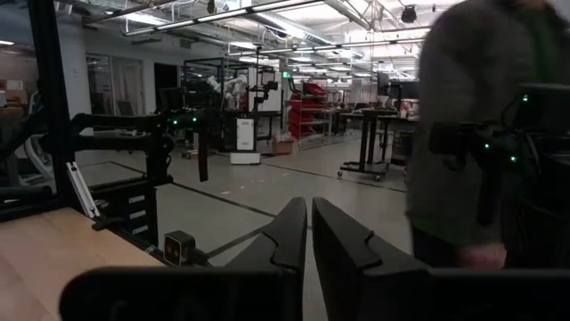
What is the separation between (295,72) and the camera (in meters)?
5.77

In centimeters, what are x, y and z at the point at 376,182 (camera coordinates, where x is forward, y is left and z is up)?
(417.1, -128.9, -27.6)

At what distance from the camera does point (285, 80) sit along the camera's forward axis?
18.194 feet

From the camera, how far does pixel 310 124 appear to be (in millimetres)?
5743

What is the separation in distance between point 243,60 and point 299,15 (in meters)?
1.36

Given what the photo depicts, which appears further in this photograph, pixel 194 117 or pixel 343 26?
pixel 343 26

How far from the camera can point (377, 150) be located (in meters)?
4.84

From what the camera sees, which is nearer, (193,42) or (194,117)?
(194,117)

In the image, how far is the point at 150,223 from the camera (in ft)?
2.83

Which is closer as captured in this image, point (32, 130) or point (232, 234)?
point (32, 130)

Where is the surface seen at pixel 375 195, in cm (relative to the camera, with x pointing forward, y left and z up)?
(362.2, -110.8, -40.7)

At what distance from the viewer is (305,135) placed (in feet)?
19.15

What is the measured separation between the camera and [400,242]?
2.49 metres

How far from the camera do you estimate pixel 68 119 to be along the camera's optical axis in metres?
0.67

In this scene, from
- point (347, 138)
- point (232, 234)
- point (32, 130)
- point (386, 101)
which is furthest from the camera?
point (347, 138)

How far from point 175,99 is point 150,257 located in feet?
1.63

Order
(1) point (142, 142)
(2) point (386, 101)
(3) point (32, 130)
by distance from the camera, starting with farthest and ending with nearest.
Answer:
(2) point (386, 101)
(1) point (142, 142)
(3) point (32, 130)

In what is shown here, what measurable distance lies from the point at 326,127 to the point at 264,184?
277.1 centimetres

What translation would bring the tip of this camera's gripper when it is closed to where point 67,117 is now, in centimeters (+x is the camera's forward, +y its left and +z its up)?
(55.7, 52.4, 12.6)

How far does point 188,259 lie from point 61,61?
0.56m

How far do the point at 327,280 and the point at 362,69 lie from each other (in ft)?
20.32

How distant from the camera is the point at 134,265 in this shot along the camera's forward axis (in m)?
0.47

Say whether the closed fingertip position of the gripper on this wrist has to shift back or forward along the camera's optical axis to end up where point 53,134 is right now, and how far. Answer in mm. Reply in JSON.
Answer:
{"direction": "forward", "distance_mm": 541}

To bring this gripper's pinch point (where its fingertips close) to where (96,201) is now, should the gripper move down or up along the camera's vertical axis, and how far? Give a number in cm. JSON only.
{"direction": "down", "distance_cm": 8.0}

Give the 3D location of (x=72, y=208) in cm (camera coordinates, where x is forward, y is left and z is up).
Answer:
(68.8, 51.7, -10.8)

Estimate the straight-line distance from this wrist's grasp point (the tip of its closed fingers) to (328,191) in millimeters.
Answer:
3702

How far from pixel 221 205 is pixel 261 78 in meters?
2.81
